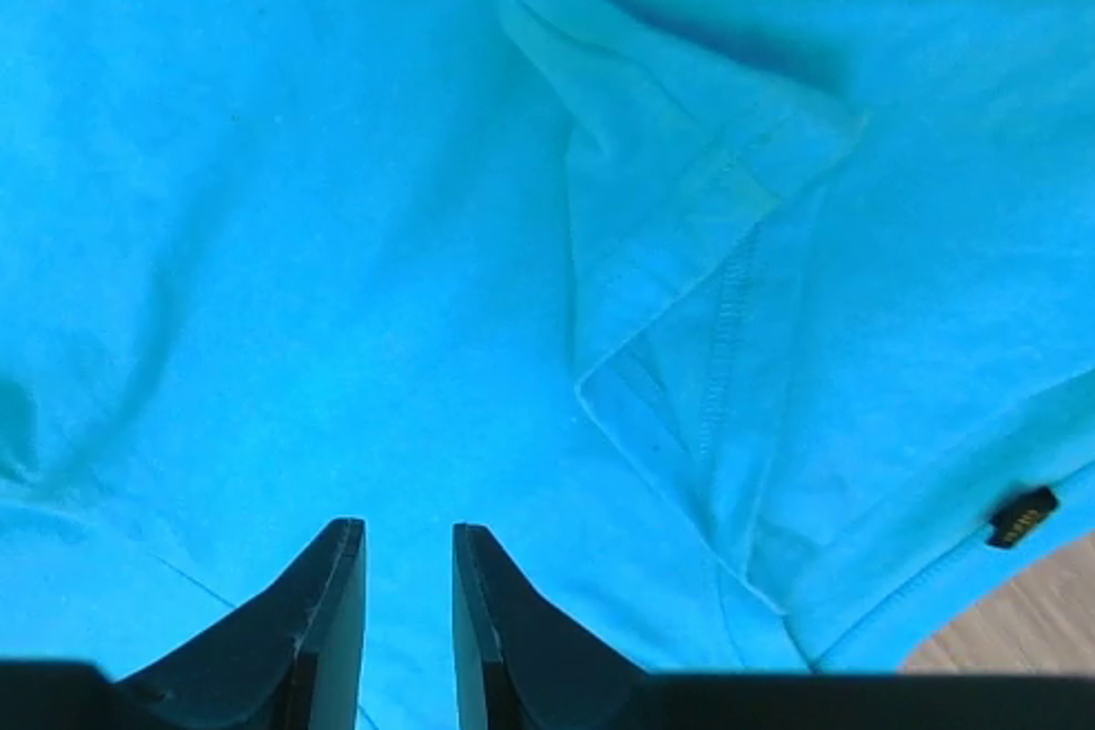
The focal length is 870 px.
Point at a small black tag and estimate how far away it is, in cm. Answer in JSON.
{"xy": [1027, 518], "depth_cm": 22.6}
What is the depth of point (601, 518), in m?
0.241
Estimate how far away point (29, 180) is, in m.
0.201
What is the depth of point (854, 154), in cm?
19.1
